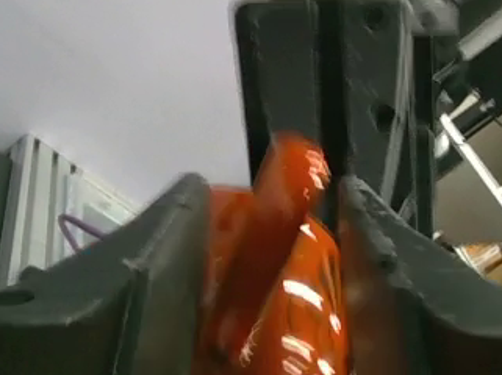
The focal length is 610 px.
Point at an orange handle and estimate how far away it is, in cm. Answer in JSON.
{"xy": [294, 175], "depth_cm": 14.7}
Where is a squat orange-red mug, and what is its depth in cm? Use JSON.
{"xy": [272, 358], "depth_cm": 12.4}
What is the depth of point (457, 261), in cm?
9.3
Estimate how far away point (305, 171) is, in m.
0.149
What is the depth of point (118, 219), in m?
0.808
